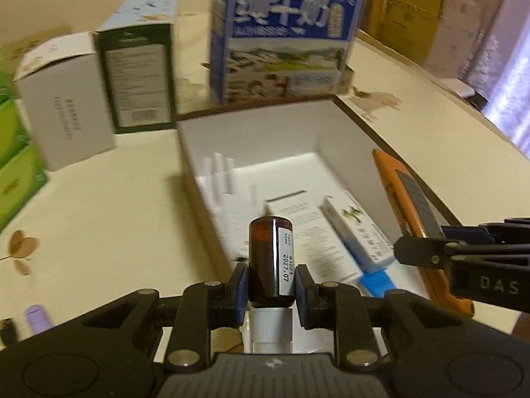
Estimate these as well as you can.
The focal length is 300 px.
**Question:** Would the brown bottle turn out too wide for fingers spreading to 10 millimetres? Answer yes or no.
**Answer:** yes

**Question:** Going by the photo, to move the green-sided box at x=17, y=181 to where the brown bottle is, would you go right or left?
**Answer:** right

**Question:** To get the green-sided box at x=17, y=181 over to the brown bottle, would it have to move closer to the camera or farther from the camera?
**Answer:** closer

